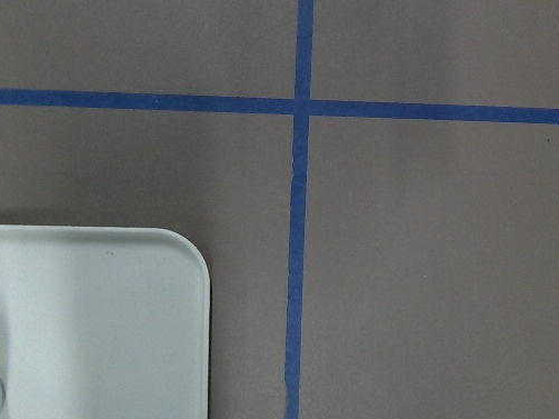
How far away from the viewer does point column 377, row 35 sit? Round it. Tell me briefly.
Around 33 centimeters.
Distance of point column 349, row 50 from the lens? Round it. Answer in a sentence.
That's 33 centimeters.
What's the depth to point column 259, row 69? Round it. Answer in a sentence.
It's 33 centimeters away.
Are the camera and point column 416, row 281 more than 45 centimeters apart? Write 1 for yes and 0 for no.
0
Point column 160, row 256 — depth? Round it. Tell me briefly.
34 centimeters, roughly.
From where this photo was taken, how far away is point column 266, row 156? Round it. Tell me briefly.
Somewhere near 34 centimeters.
